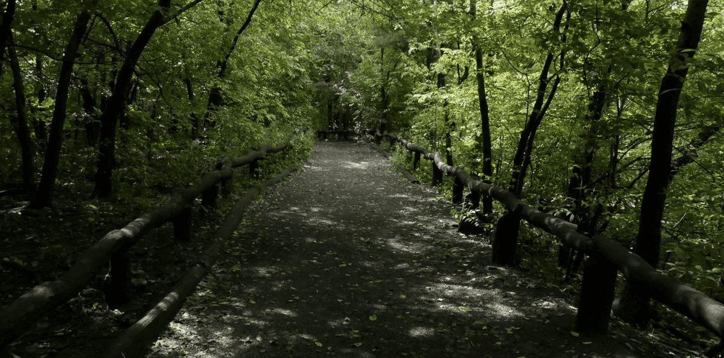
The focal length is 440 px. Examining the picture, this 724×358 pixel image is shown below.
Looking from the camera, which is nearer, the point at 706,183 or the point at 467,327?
the point at 467,327

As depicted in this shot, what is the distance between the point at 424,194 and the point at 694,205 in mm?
6002

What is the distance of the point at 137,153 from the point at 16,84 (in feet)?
8.49

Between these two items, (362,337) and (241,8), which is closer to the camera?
(362,337)

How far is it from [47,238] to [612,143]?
6.52 meters

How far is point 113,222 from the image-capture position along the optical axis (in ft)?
20.7

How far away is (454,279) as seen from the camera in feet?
19.6

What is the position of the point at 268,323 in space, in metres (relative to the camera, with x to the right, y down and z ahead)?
(-0.97, 1.50, 4.54)

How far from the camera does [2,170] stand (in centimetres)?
702

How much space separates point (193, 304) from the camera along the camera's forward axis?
15.5 feet

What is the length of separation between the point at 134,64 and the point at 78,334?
4219mm

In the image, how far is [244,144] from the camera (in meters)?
12.2

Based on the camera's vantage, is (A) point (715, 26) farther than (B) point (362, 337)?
Yes

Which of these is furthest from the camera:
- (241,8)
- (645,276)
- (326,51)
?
(326,51)

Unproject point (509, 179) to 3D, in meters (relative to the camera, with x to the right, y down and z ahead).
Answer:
(2.40, 0.00, 7.13)

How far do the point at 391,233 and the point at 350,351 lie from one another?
4.13 meters

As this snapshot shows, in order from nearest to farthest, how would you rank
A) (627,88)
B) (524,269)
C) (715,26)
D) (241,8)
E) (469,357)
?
(469,357) < (627,88) < (524,269) < (715,26) < (241,8)

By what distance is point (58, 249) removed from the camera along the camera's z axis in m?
5.06

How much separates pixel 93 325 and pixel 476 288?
13.9 feet

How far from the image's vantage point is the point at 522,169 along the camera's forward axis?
6359 mm

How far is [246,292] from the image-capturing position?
531 centimetres

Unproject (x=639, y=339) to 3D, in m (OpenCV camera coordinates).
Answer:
(2.60, 1.50, 4.09)

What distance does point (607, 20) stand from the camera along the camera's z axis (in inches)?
186
